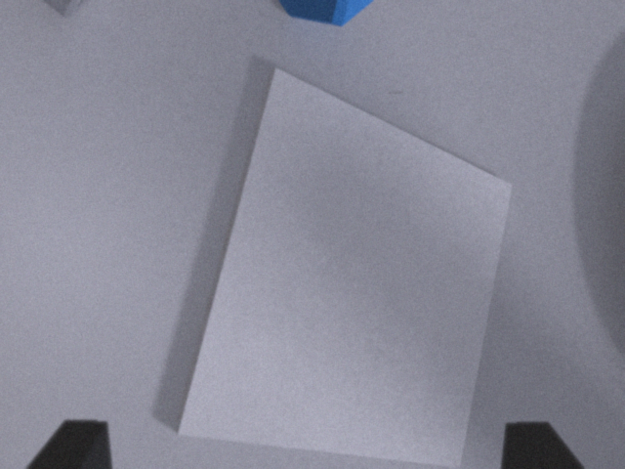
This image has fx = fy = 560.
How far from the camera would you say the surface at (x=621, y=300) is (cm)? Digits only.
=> 22.9
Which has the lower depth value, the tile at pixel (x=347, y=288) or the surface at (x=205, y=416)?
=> surface at (x=205, y=416)
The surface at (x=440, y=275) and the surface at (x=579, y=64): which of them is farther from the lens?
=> surface at (x=579, y=64)
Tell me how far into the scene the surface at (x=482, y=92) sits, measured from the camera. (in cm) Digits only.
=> 19.1
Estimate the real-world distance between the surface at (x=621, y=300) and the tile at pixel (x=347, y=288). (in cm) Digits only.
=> 13.8
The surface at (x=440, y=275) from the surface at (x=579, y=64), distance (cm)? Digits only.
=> 11.0
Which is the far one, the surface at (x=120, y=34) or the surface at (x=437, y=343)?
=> surface at (x=437, y=343)
